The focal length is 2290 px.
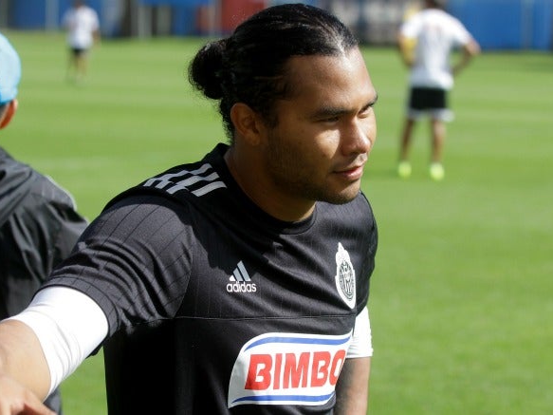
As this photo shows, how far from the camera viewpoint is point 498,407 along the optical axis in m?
12.1

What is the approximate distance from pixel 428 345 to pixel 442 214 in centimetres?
943

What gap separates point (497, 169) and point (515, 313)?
49.1ft

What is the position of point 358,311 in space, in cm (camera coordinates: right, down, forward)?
(20, 26, 570)

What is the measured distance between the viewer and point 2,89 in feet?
23.0

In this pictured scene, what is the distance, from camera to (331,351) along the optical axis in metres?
5.31

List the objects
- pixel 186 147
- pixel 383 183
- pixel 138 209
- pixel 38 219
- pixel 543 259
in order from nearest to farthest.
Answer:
pixel 138 209, pixel 38 219, pixel 543 259, pixel 383 183, pixel 186 147

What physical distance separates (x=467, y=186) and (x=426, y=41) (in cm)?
324

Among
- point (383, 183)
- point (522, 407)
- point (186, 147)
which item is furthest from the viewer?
point (186, 147)

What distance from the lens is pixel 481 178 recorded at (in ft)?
95.7

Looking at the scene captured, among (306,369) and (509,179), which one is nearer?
(306,369)

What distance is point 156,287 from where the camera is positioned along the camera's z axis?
459cm

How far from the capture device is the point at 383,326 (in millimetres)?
15164

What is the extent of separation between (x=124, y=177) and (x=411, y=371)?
14094mm

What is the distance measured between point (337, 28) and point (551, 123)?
3846cm

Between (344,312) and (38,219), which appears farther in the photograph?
(38,219)

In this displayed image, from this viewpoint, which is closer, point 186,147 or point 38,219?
point 38,219

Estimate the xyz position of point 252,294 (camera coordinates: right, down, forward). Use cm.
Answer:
(-5, 19, 500)

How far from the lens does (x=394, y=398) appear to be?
12345 mm

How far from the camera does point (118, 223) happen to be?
4554 mm

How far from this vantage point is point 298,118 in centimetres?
502

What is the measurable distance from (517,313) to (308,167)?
36.5ft

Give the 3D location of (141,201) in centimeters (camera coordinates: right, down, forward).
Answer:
(-28, -1, 474)
